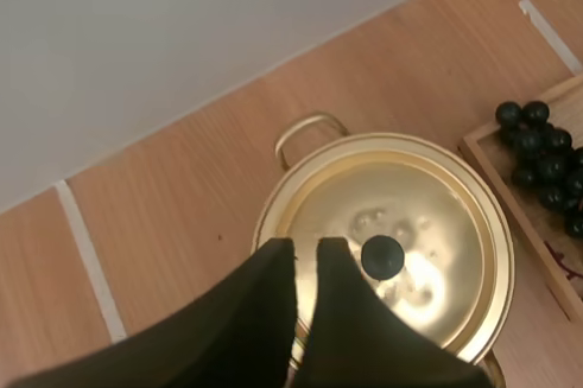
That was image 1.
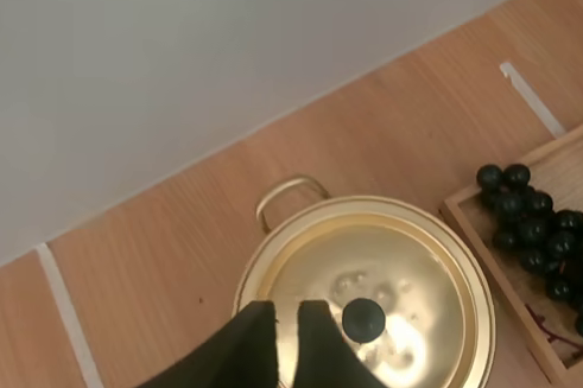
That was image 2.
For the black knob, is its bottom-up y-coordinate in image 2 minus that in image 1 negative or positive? negative
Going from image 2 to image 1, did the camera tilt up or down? down
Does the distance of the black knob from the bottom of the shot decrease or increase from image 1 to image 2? decrease
